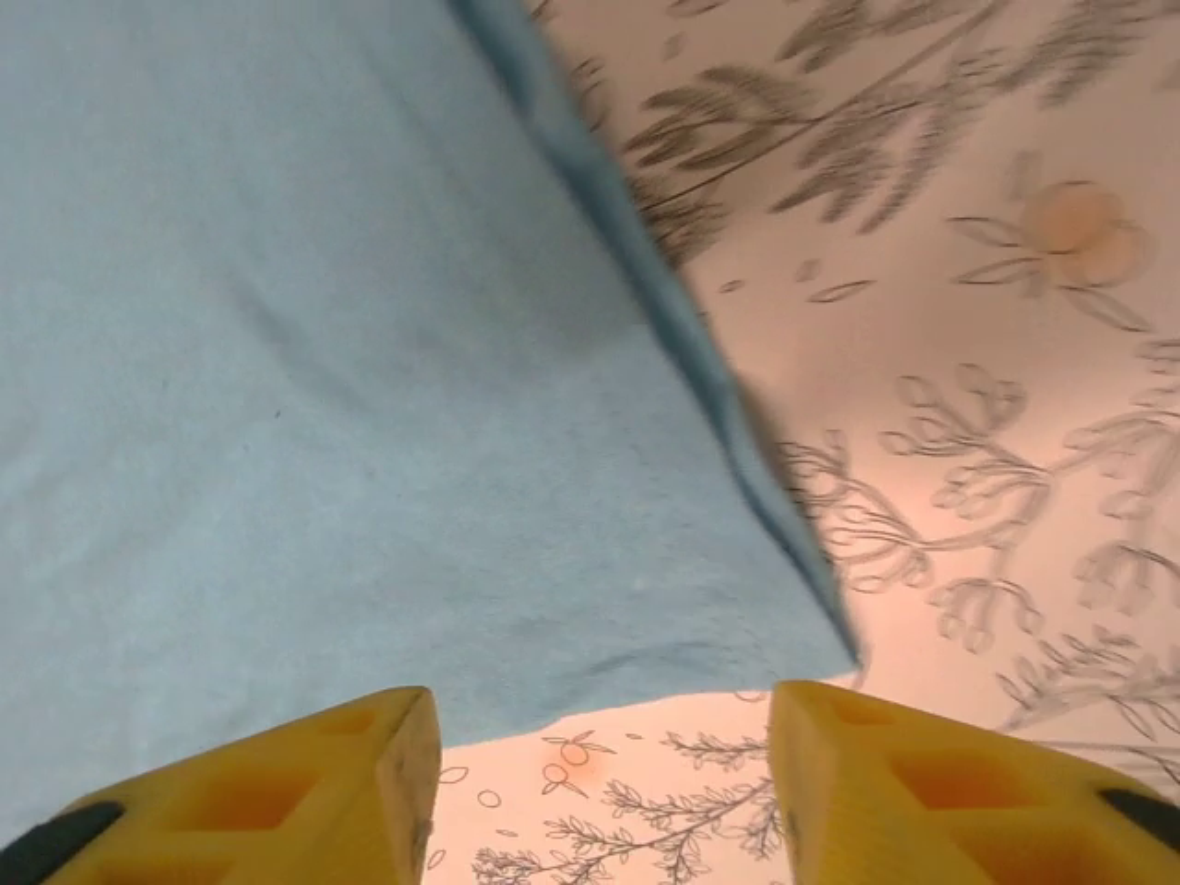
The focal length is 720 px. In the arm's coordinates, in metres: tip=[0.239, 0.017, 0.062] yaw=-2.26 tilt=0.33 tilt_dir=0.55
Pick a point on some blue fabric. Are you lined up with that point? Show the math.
Blue fabric: at (354, 428)
Where the gripper would land: (684, 538)
Offset right in the image ≈ -0.072 m
Offset up in the image ≈ 0.017 m
Image right, in the arm's axes = (cos(yaw), sin(yaw)) = (cos(-2.26), sin(-2.26)) = (-0.636, -0.772)
Image up, in the arm's axes = (-sin(yaw), cos(yaw)) = (0.772, -0.636)
Move = offset right × image right + offset up × image up = -0.072 × (-0.636, -0.772) + 0.017 × (0.772, -0.636) = (0.059, 0.045) m
Target = tip + move = (0.239, 0.017) + (0.059, 0.045) = (0.298, 0.062) m
Length of the move = √(0.059² + 0.045²) = 0.074 m
Lined up (within 0.02 m)? 0.074 ≥ 0.02, so no
